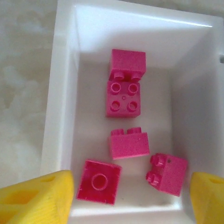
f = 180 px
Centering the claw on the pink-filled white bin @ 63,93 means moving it four centimetres to the left and four centimetres up.
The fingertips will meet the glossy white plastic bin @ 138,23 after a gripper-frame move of zero centimetres to the right, seven centimetres up and eight centimetres forward.
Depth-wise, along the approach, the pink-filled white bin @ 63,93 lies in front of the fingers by three centimetres.
